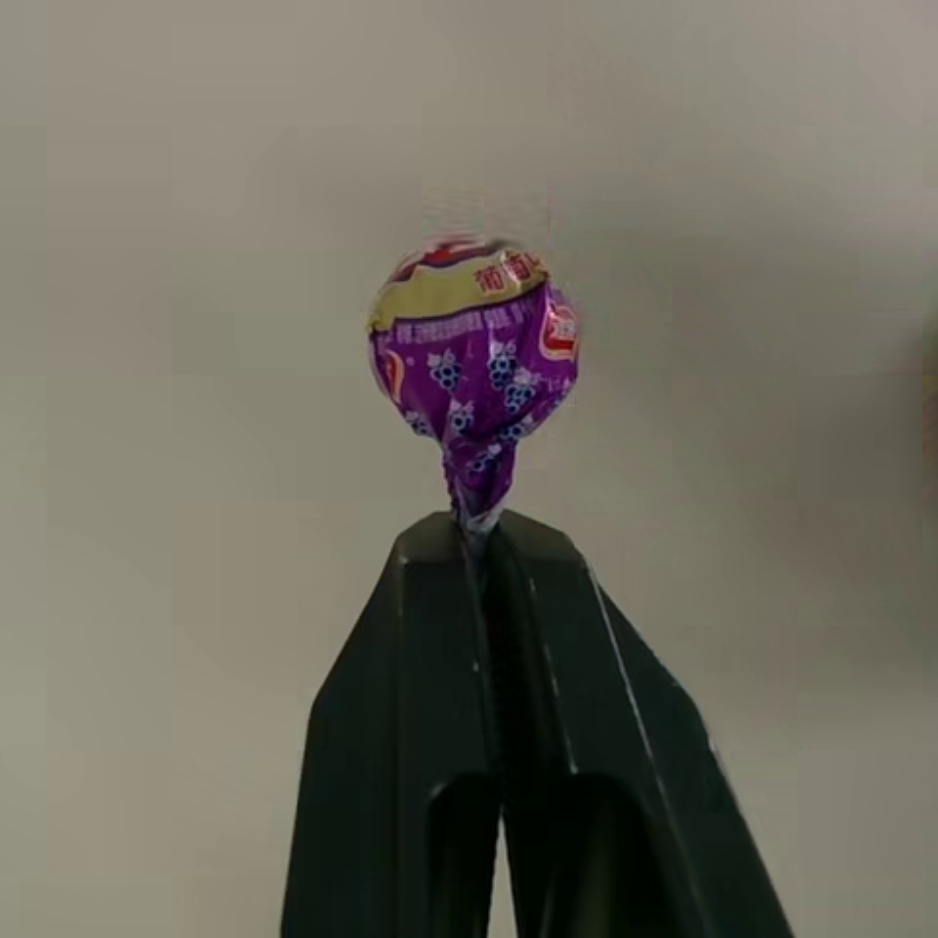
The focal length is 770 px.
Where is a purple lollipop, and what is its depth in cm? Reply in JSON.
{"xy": [475, 356], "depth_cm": 8.7}
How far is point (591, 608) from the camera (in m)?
0.073
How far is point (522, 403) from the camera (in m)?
0.089
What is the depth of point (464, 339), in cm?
8.7
